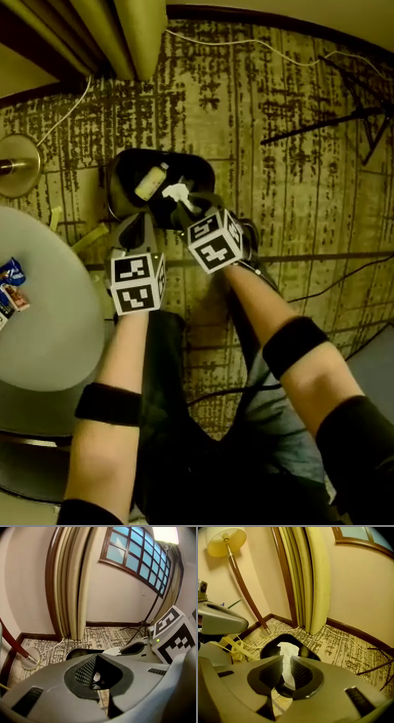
The depth of the point at [308, 645] is 23.2 inches.
The bin seen at [272, 646] is at a depth of 12.2 inches.
In camera coordinates, the point at [330, 653] has a depth of 19.4 inches.
Seen from the camera, the point at [273, 622] lies at a depth of 37.7 inches.
As the crow flies, the bin seen at [272, 646] to the point at [273, 622] is 28.2 inches.
Seen from the camera, the point at [258, 622] lies at a depth of 35.1 inches.
Seen from the camera, the point at [300, 626] lies at a depth of 31.7 inches.
